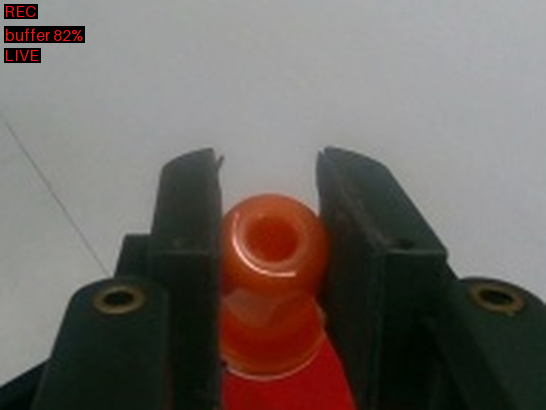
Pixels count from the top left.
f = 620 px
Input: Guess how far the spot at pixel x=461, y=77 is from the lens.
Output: 25.8 cm
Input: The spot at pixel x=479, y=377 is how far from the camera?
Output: 6.4 cm
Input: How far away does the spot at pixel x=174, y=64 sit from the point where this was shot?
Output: 27.4 cm
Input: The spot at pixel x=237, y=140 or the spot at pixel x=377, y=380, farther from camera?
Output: the spot at pixel x=237, y=140
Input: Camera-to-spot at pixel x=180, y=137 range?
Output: 24.2 cm
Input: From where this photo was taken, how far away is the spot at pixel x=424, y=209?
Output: 21.1 cm
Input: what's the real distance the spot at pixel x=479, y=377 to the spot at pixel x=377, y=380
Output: 1.8 cm
